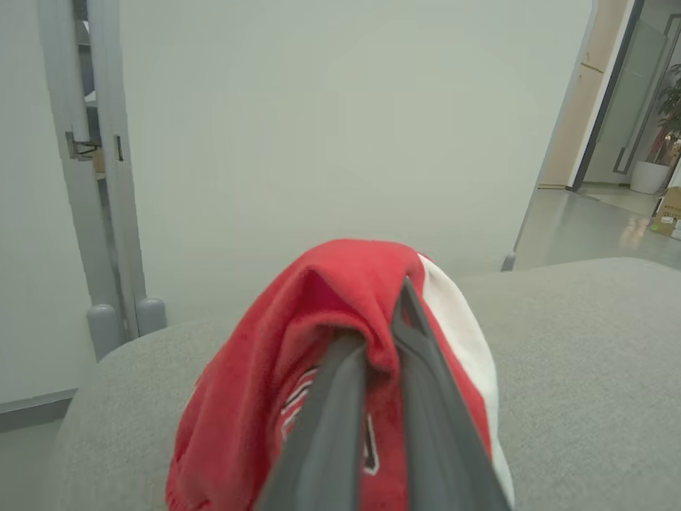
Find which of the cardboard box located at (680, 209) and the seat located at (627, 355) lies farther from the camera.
cardboard box
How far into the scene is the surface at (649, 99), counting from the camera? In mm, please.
3367
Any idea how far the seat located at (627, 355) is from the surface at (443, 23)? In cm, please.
63.1
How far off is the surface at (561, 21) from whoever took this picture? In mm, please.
749
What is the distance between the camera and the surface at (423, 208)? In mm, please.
806
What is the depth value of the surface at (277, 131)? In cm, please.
59.7
